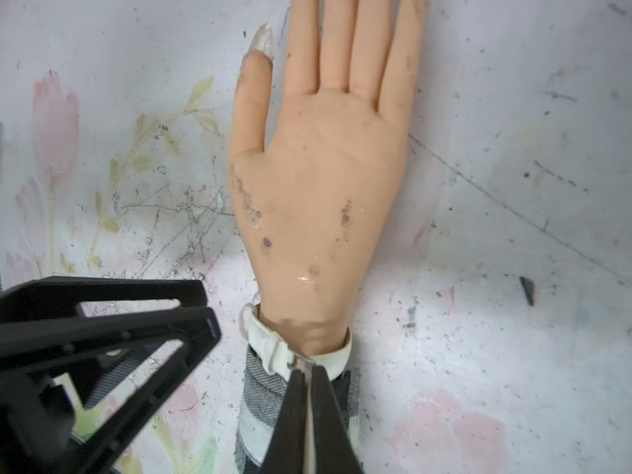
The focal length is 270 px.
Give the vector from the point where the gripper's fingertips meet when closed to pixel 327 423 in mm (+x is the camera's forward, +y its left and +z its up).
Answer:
(-26, -7, 4)

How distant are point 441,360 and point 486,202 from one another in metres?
0.077

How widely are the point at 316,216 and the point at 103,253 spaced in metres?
0.271

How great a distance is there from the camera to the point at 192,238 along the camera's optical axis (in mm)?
210

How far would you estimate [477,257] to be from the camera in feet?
0.423

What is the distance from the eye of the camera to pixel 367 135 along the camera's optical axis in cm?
11.3

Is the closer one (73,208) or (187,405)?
(187,405)

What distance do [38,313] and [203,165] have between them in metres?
0.122

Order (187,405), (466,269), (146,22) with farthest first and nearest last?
(187,405) → (146,22) → (466,269)

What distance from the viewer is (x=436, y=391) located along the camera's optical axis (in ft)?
0.473

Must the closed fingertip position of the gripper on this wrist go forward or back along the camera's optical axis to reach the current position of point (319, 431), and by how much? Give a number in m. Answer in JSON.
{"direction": "back", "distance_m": 0.029}

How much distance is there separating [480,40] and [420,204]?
0.229 ft

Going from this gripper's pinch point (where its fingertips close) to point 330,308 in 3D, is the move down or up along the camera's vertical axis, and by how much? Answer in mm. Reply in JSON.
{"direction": "up", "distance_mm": 19}

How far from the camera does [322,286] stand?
4.62 inches

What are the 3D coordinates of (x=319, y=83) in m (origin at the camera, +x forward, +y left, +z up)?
(0.128, -0.002, 0.070)

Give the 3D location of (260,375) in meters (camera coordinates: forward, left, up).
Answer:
(0.125, 0.026, -0.060)

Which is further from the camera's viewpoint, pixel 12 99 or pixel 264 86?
pixel 12 99

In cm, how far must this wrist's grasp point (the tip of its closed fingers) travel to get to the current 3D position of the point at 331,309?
3.3

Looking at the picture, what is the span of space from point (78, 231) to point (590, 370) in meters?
0.422

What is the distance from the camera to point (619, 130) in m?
0.104

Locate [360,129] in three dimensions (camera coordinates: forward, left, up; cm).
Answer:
(11.3, -1.8, 4.3)

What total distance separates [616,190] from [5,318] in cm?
25.0

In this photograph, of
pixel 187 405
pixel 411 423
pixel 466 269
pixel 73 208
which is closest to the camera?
pixel 466 269

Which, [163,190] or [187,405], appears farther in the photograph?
[187,405]

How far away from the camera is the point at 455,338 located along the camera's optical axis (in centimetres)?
13.7

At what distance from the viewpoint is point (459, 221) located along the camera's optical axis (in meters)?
0.130

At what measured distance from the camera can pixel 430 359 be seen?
14.4cm
